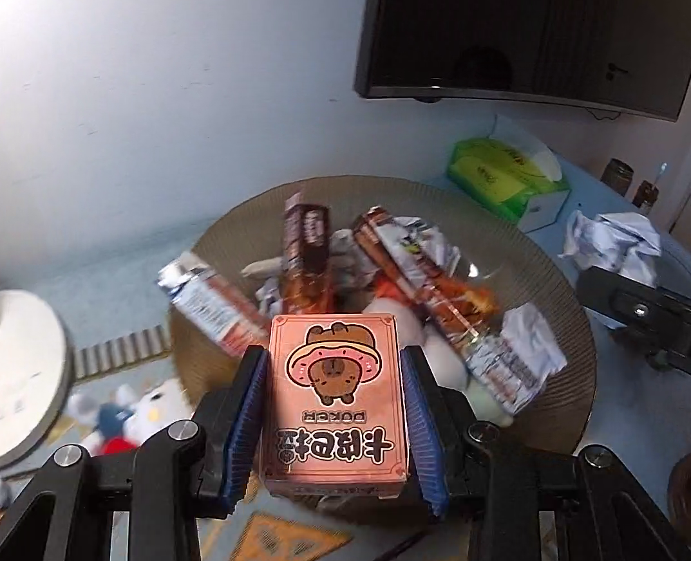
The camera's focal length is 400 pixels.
The distance separating the point at x=263, y=165 and the plush toy at pixel x=123, y=417 is roughly 25 cm.
The golden woven basket at pixel x=557, y=280 and the pink poker card box at pixel x=337, y=404 are 23 cm apart.
Measured point to point, the point at x=664, y=213 and the point at x=528, y=163 are 121 cm apart.
From where the picture was taken, the point at x=664, y=213 is about 112 cm away.
Between the pink poker card box at pixel x=337, y=404 and the plush toy at pixel x=123, y=417, the one lying at greater depth is the plush toy.
The distance between the lens and the golden woven basket at pixel x=557, y=280 is 26 cm.
Of the point at x=528, y=163 and the point at x=263, y=165, the one sitting further away is the point at x=528, y=163.
